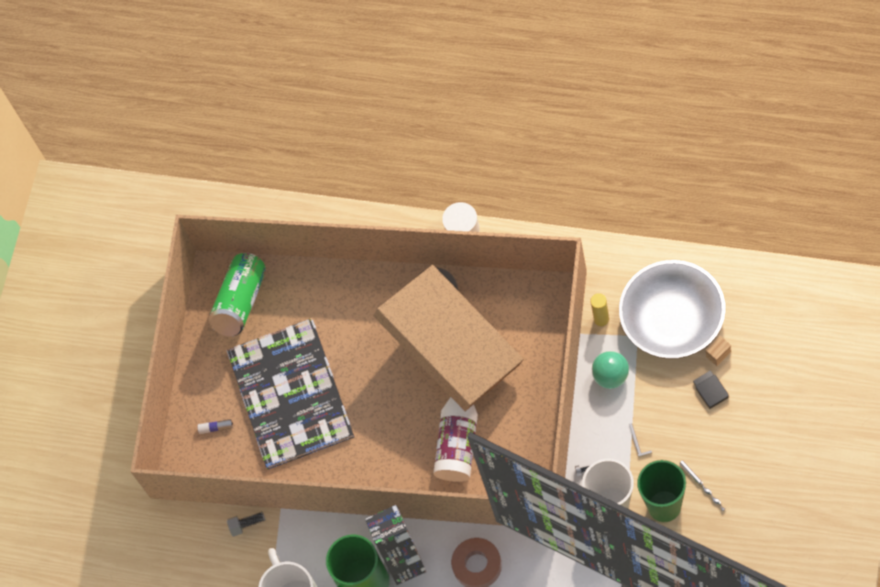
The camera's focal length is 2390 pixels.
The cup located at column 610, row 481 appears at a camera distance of 3.36 m.
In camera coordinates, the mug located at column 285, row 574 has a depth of 3.36 m.
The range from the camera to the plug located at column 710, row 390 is 3.42 m.
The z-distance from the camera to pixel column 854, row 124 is 4.56 m.
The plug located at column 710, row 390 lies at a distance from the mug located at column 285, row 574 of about 0.66 m.
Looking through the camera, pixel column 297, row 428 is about 3.47 m away.
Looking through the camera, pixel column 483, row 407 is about 3.46 m away.
